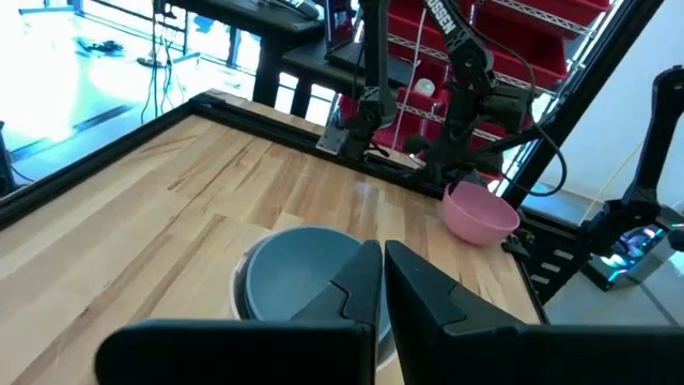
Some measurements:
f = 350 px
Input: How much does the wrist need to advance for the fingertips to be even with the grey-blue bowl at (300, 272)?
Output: 22.8cm.
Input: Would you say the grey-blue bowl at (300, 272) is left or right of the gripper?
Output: Left.
